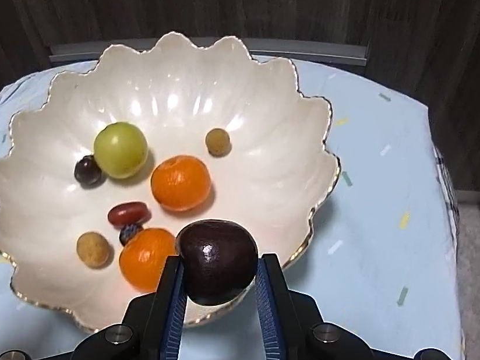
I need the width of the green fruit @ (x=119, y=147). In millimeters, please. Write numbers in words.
Forty-seven millimetres.

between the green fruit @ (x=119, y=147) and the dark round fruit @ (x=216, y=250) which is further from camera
The green fruit.

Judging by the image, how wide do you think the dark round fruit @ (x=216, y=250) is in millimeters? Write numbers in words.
Twenty-five millimetres.

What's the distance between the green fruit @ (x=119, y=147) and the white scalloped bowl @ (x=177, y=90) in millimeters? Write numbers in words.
Ninety-eight millimetres.

